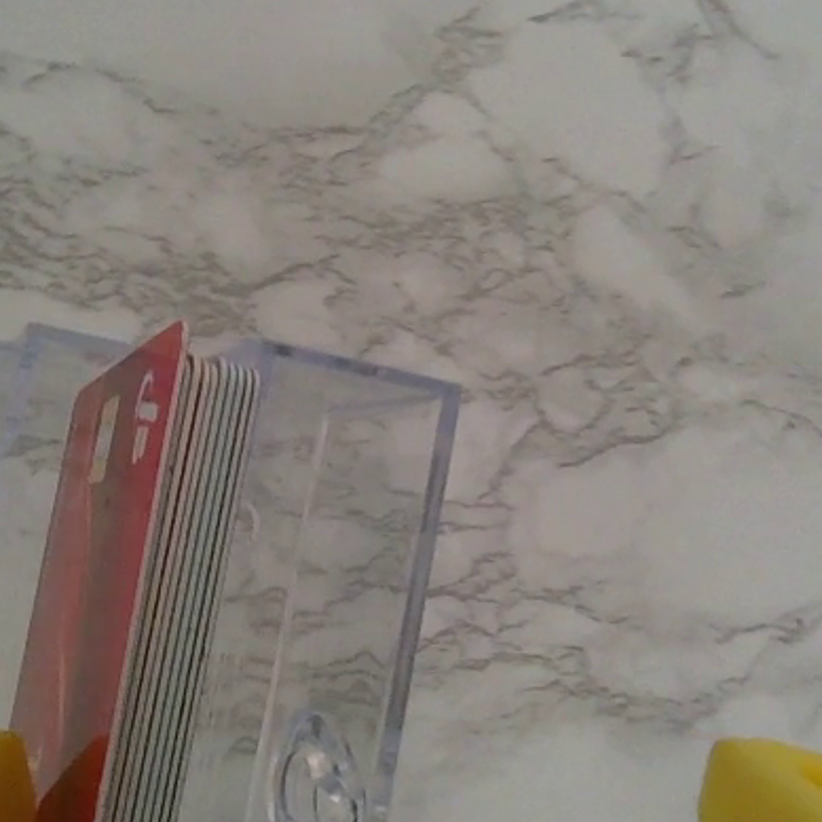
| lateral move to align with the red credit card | 3.3 cm to the left. |
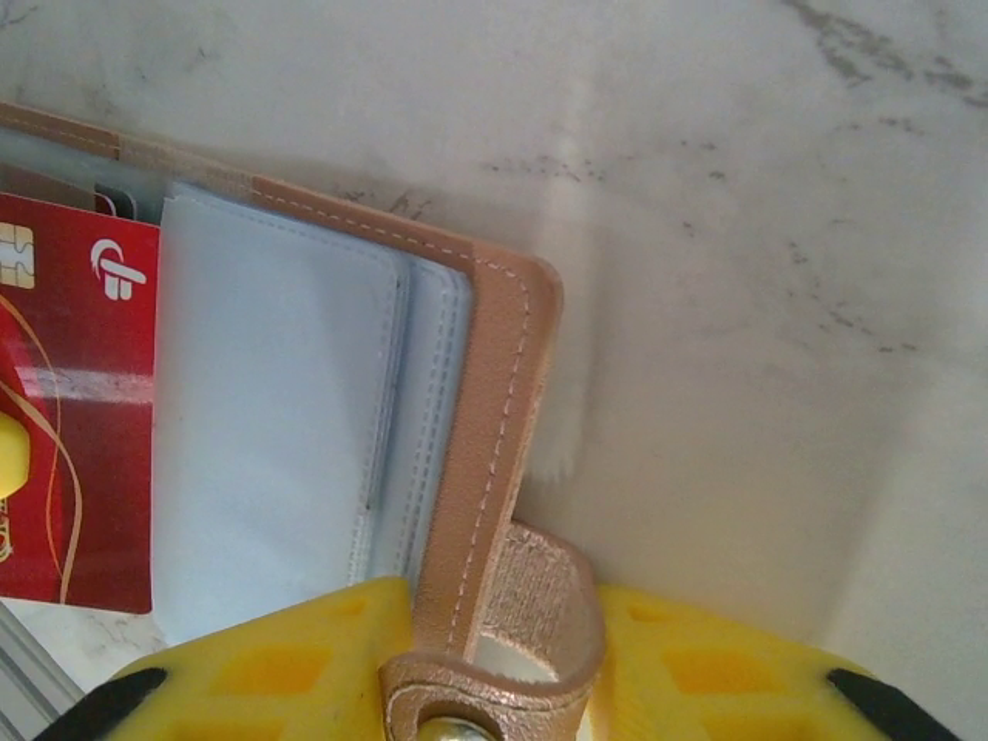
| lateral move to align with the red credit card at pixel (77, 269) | 7.7 cm to the left. |
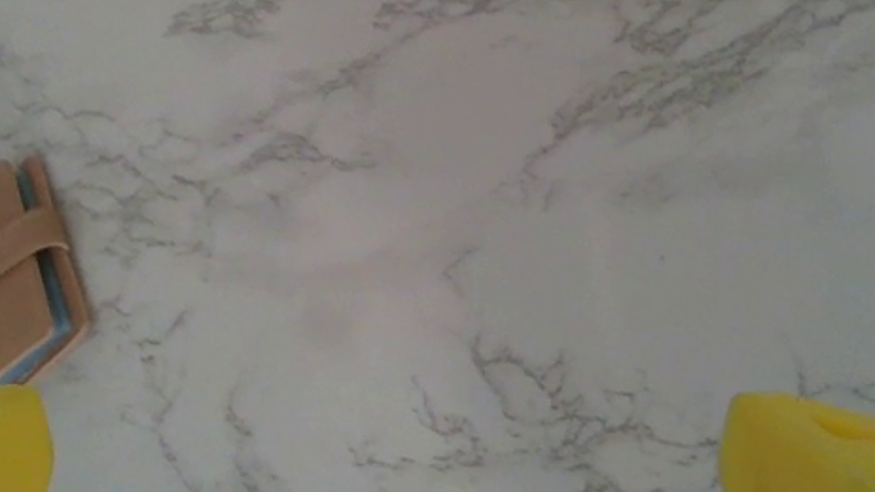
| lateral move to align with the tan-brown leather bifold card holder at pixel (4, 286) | 17.2 cm to the left. |
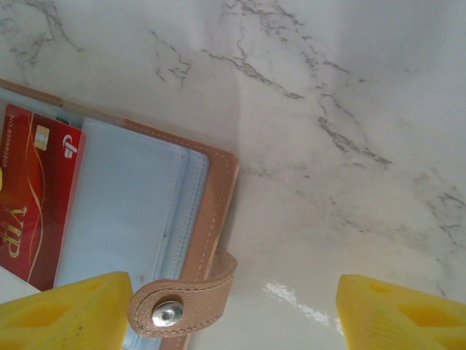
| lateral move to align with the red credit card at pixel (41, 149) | 9.4 cm to the left. |
